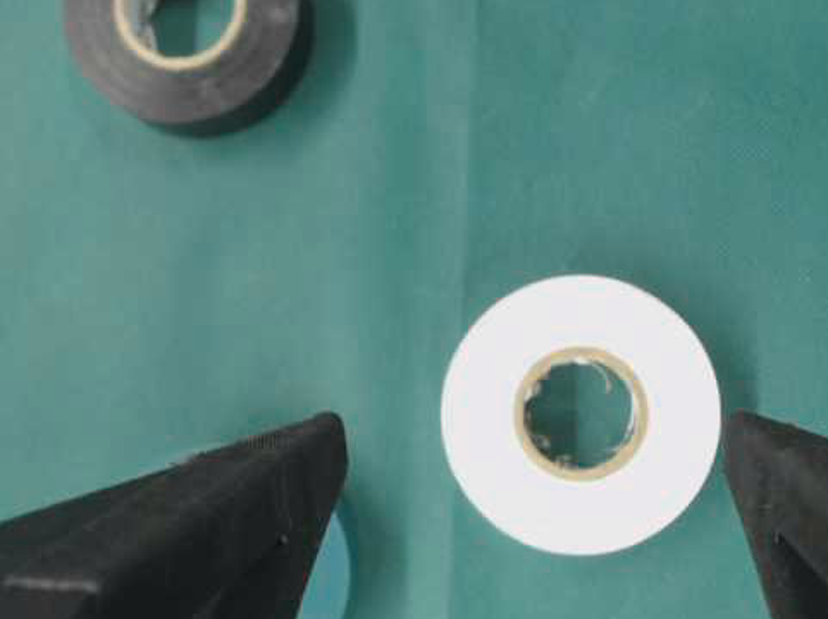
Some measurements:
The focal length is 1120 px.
Q1. Judging by the image, how wide do you think the white tape roll is? (Unit: mm) Roughly is fine. Write numbers in words.
A1. seventy-five millimetres

Q2. Checking: how far is the white tape roll from my camera right now? (Unit: mm) Roughly is fine. Write numbers in words.
A2. three hundred two millimetres

